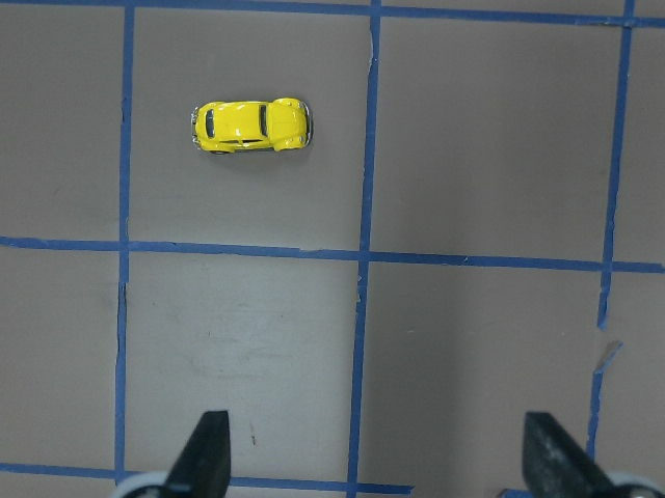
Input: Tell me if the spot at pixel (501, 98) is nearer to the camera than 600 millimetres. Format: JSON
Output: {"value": true}
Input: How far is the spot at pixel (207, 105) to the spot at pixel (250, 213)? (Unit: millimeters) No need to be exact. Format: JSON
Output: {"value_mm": 110}
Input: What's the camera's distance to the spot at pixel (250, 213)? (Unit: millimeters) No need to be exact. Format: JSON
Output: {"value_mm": 479}
